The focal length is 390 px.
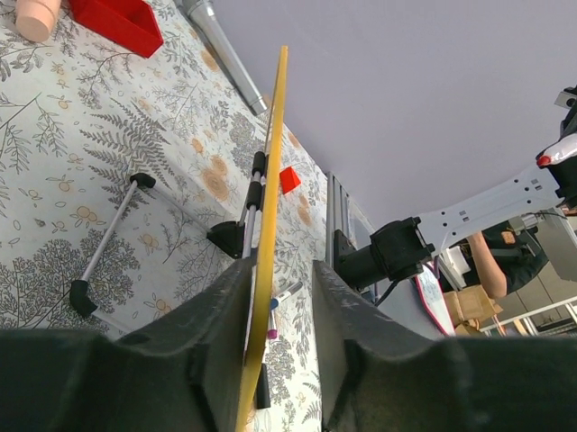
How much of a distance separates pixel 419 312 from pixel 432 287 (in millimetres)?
239

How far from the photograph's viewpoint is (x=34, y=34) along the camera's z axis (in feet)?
1.10

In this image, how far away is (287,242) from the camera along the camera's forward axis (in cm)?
56.2

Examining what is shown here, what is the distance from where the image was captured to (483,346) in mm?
33

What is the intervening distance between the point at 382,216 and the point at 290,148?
1.105 ft

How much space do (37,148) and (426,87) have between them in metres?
0.72

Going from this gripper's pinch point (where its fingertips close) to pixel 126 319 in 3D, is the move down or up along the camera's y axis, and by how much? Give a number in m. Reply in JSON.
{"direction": "down", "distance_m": 0.057}

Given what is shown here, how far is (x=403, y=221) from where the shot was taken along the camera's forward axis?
0.62 m

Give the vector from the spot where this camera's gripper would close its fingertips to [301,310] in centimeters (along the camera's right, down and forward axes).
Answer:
(2.0, 10.3, 35.1)

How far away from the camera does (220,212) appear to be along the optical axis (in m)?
0.46

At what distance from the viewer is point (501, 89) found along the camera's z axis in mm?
782

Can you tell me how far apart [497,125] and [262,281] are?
0.86 m

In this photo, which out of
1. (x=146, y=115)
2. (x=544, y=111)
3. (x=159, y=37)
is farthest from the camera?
(x=544, y=111)

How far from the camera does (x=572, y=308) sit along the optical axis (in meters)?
3.71

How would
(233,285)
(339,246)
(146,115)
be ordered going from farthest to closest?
(339,246), (146,115), (233,285)

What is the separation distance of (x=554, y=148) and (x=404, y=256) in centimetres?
42.7

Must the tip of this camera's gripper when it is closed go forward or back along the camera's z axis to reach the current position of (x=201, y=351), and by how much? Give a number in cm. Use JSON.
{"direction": "back", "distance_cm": 8.5}

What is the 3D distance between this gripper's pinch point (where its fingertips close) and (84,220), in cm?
21.5

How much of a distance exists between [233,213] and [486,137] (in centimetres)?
63.7

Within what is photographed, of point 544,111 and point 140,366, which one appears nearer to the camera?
point 140,366

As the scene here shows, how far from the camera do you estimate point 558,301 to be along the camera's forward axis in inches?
150.51

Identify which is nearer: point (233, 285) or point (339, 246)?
point (233, 285)

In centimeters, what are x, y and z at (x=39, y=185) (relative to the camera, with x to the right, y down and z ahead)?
(-18.2, -2.2, 28.0)

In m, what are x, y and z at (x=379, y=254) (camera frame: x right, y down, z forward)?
(0.146, 0.062, 0.624)

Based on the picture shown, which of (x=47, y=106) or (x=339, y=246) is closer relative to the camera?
(x=47, y=106)

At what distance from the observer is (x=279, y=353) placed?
41.8 centimetres

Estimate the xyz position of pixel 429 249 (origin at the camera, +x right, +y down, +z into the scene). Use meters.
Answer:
(0.213, 0.051, 0.586)
